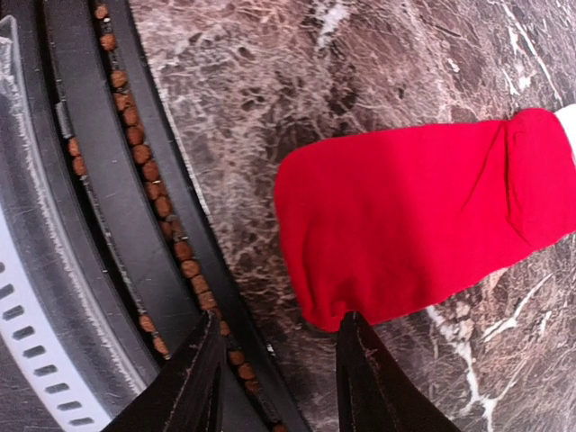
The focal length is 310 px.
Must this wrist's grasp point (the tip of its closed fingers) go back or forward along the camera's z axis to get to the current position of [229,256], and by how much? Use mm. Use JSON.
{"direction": "forward", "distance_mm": 39}

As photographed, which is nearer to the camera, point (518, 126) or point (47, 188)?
point (47, 188)

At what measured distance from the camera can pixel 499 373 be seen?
0.148 m

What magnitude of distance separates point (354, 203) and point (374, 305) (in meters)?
0.044

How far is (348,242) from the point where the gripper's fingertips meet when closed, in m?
0.050

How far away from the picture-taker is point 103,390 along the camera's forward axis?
11.2 centimetres

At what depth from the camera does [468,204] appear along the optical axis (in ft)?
0.419

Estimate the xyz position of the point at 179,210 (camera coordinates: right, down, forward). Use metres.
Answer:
(-0.038, -0.003, 0.115)

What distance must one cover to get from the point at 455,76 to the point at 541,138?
0.068 meters

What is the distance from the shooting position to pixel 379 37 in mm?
120

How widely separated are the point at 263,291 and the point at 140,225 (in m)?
0.056

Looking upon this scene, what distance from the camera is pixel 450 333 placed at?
0.451 feet

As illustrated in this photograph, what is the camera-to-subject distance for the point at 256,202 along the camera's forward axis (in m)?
0.119

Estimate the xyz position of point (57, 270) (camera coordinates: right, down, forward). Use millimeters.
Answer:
(-94, 23, 106)

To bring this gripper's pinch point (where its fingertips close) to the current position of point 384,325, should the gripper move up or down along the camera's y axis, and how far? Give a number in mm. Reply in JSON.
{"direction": "down", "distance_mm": 20}

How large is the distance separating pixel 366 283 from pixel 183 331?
0.079 m

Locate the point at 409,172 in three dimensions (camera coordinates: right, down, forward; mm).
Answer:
(56, -19, 124)

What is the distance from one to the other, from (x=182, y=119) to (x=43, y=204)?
0.070m

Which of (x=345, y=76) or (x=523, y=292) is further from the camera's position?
(x=523, y=292)

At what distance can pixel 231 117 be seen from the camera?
0.115 m

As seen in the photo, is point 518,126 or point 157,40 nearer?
point 157,40

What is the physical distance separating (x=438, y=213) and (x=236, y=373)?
0.117 m

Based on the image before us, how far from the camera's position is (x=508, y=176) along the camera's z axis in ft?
0.419

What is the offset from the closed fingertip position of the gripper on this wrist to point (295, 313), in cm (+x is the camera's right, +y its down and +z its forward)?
(0.6, 1.1, 4.4)

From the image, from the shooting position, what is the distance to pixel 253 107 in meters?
0.116
